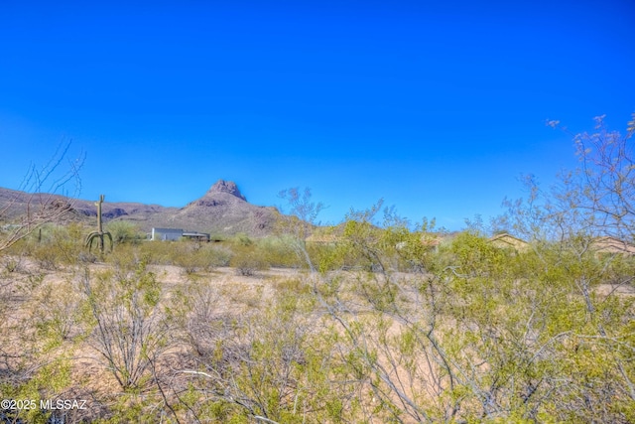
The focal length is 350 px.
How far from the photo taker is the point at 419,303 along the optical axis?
408 cm

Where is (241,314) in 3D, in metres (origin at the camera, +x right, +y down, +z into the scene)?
(-1.34, 1.81, 6.17)

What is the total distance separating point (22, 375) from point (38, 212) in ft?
5.84

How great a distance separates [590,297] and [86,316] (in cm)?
713

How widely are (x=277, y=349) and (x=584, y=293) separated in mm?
4006

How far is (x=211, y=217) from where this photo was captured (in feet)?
225

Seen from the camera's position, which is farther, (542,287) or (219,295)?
(219,295)

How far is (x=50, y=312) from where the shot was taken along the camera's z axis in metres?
5.84

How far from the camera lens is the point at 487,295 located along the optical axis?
385cm

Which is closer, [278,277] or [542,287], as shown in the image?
[542,287]

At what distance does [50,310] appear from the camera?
588 cm

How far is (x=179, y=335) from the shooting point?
5891 mm

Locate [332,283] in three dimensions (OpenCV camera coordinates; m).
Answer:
(0.21, 0.97, 4.74)

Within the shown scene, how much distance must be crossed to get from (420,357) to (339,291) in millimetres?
1934

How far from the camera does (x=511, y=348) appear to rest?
3312mm

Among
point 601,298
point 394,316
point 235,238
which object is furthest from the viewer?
point 235,238

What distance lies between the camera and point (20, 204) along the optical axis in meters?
3.94

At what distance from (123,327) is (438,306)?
4.82 meters

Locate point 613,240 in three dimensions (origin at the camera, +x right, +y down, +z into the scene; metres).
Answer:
(5.05, 0.49, 5.95)

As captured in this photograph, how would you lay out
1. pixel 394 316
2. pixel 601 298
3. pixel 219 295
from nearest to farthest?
pixel 394 316 → pixel 601 298 → pixel 219 295

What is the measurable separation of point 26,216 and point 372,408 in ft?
15.4

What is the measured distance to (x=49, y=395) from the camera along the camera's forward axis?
3.61m
